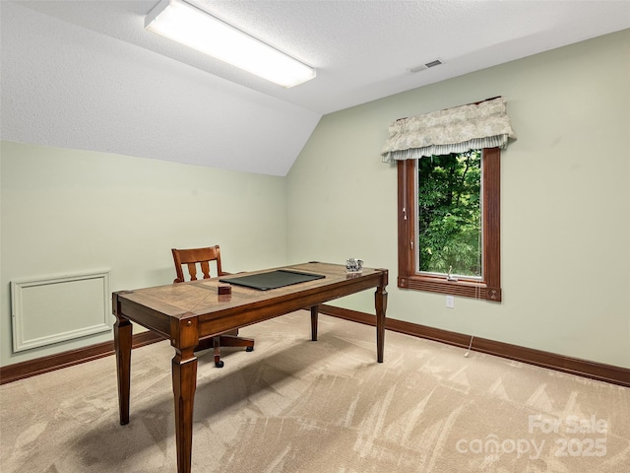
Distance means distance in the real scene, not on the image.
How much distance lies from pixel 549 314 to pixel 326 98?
2744 mm

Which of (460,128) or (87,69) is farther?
(460,128)

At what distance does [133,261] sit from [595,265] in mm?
3685

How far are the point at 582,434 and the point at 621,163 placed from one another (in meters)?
1.74

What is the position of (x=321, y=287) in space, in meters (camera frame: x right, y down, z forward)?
(0.04, 0.31, 2.04)

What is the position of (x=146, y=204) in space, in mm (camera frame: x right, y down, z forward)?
(-1573, -298, 3096)

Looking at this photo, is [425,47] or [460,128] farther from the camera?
[460,128]

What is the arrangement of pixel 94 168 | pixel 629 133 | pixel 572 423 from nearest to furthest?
pixel 572 423 → pixel 629 133 → pixel 94 168

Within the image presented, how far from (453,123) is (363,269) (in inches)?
59.1

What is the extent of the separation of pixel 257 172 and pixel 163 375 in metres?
2.46

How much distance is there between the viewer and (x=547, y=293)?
2.54 metres

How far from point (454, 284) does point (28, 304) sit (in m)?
3.42

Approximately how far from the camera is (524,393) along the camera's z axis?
2170 mm

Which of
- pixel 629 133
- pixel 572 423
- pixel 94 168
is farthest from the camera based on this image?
pixel 94 168

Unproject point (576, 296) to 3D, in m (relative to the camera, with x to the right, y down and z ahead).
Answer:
(1.91, 0.44, 2.43)

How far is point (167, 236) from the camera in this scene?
3.25 m

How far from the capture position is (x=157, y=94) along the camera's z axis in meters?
2.68

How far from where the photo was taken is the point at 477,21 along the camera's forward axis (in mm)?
2088

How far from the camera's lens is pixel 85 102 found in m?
2.45

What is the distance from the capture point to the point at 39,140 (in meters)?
2.47

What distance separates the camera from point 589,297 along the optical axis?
238cm

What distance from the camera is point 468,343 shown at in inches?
115
